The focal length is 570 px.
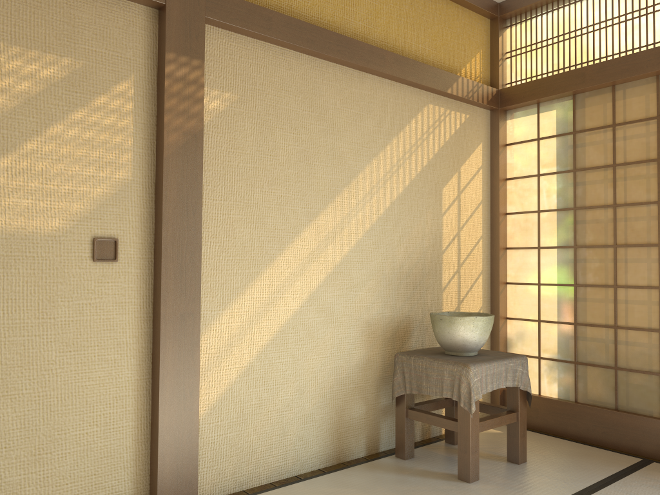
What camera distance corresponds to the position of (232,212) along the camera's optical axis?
9.09 ft

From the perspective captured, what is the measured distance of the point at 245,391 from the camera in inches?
110

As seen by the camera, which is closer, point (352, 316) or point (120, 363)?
point (120, 363)

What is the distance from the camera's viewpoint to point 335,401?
316cm

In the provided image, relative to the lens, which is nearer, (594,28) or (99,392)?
(99,392)

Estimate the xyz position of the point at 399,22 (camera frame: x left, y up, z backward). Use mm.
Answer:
(-431, 1396, -3551)

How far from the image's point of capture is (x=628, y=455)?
10.9 feet

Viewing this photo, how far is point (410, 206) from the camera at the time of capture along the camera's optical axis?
11.8 ft

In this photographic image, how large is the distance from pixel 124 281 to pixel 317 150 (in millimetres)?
1253

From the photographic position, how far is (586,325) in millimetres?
3646

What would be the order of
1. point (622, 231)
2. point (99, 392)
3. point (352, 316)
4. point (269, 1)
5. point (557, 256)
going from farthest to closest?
point (557, 256)
point (622, 231)
point (352, 316)
point (269, 1)
point (99, 392)

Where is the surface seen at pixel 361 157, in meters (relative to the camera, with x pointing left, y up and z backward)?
(-0.19, 0.52, -3.32)

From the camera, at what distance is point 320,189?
3.12 m

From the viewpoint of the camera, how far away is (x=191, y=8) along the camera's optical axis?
2.57m

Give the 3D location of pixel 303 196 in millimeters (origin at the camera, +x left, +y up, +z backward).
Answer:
(143, 270, -3046)

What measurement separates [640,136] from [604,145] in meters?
0.22

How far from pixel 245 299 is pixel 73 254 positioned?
829 millimetres

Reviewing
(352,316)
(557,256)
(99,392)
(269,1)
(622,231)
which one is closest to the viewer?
(99,392)

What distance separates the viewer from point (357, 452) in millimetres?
3253

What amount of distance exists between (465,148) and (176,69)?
216cm

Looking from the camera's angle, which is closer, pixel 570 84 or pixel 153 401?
pixel 153 401

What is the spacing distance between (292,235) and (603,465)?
6.97 feet

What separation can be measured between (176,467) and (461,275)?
224 cm
